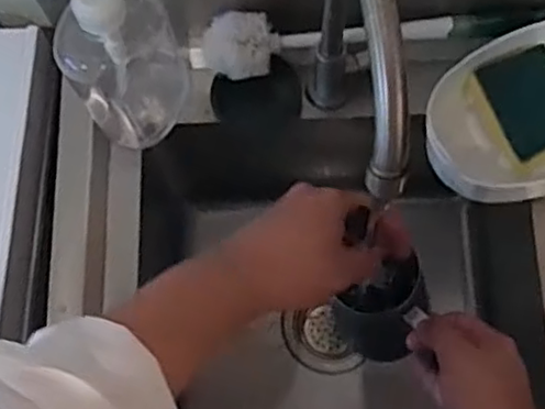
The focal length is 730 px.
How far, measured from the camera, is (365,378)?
819mm

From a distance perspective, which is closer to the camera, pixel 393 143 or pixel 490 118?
pixel 393 143

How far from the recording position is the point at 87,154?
0.67 metres

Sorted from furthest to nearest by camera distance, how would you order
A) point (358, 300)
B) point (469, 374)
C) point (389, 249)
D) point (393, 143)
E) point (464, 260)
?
point (464, 260), point (358, 300), point (389, 249), point (469, 374), point (393, 143)

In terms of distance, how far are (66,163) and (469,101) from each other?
14.62 inches

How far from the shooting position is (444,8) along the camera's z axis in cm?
68.6

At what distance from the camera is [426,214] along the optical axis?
861mm

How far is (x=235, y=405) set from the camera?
847 mm

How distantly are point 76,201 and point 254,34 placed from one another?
0.22 metres

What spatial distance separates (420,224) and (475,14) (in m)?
0.27

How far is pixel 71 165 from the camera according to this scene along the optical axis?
26.33 inches

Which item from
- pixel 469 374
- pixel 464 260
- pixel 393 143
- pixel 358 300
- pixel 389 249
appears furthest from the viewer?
pixel 464 260

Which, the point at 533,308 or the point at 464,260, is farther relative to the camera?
the point at 464,260

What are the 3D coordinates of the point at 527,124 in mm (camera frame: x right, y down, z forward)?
(223, -69, 633)

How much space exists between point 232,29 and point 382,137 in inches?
12.03

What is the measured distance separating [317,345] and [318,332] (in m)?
0.02

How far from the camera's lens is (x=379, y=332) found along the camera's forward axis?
0.66 m

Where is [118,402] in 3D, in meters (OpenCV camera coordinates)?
(-0.079, 0.101, 0.374)

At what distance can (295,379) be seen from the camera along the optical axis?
828 millimetres

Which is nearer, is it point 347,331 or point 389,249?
point 389,249

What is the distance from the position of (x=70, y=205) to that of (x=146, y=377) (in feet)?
0.98

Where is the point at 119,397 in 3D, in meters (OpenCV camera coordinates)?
(-0.078, 0.099, 0.375)

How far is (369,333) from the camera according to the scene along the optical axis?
66.5 centimetres
